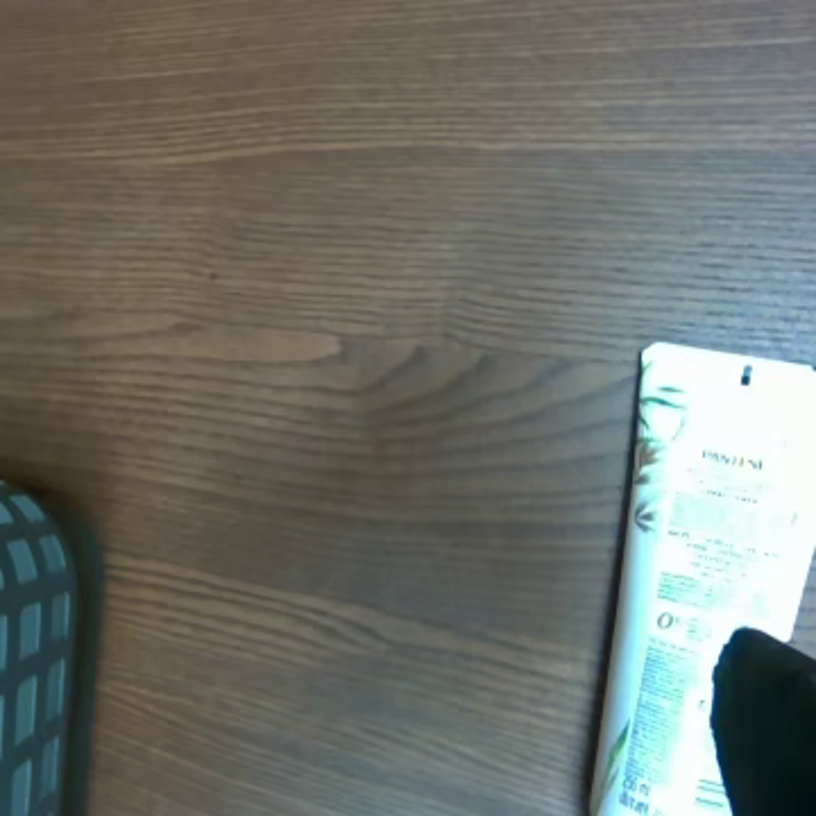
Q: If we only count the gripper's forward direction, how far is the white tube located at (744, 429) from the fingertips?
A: That'd be 17.6 cm.
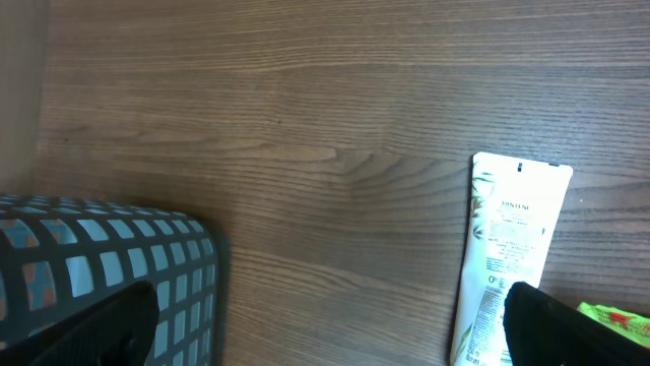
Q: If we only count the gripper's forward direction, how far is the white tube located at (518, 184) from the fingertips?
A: That'd be 18.1 cm.
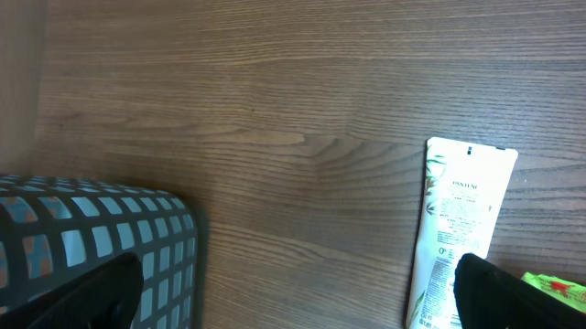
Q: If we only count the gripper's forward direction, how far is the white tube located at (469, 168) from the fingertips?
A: That'd be 17.9 cm.
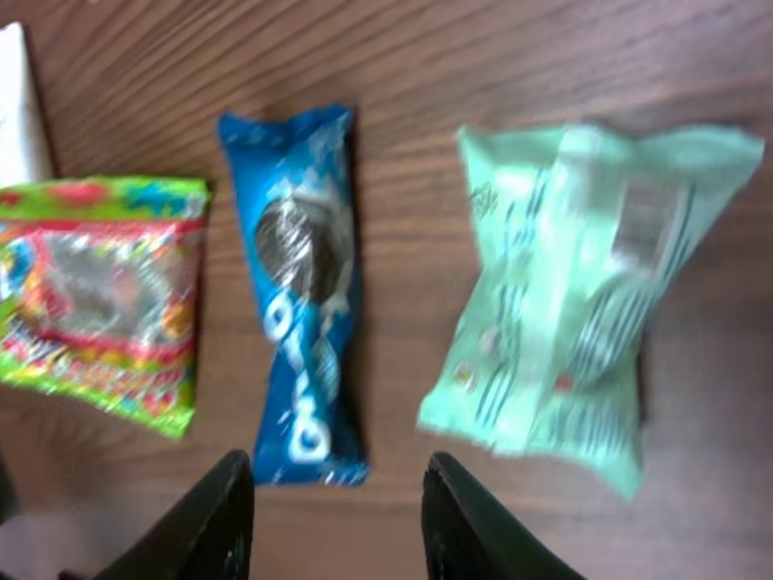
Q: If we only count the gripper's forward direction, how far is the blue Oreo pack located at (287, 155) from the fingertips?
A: That'd be 14.3 cm.
